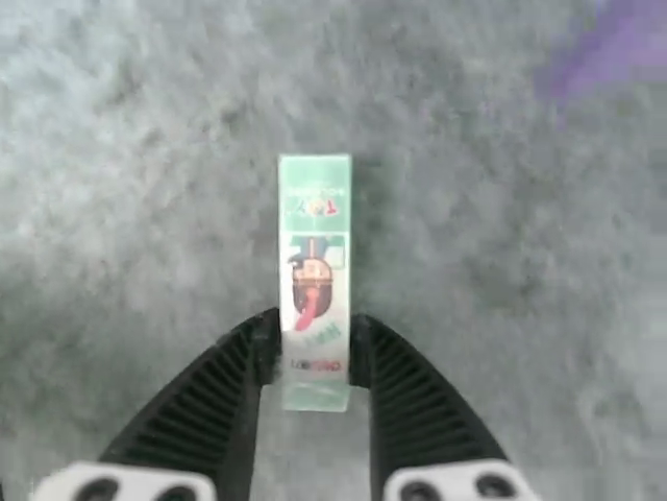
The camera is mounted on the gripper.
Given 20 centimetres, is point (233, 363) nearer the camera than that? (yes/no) yes
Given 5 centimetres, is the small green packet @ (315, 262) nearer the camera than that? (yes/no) no
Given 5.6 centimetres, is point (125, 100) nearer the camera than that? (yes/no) no
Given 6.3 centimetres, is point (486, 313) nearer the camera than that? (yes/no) no
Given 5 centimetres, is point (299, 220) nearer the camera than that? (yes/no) no
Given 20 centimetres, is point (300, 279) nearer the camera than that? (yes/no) yes
